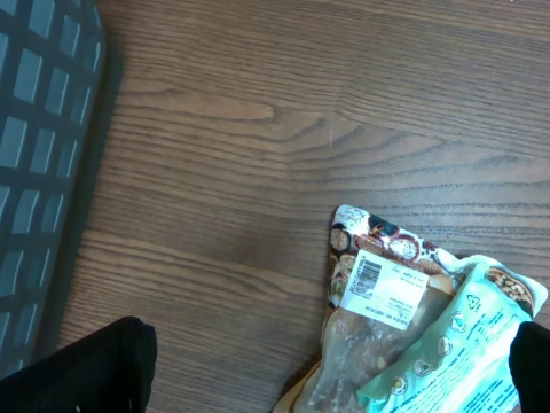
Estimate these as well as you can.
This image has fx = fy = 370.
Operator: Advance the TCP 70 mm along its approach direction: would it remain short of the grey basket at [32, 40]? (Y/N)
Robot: Y
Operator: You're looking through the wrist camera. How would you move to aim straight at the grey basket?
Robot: 152 mm to the left, 66 mm up
